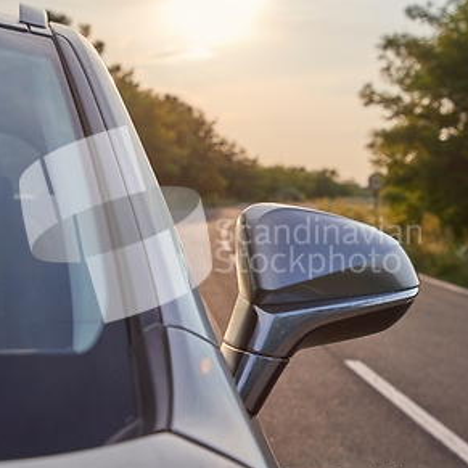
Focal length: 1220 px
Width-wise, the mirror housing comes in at 0.8 feet.
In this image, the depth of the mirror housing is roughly 5.0 feet.
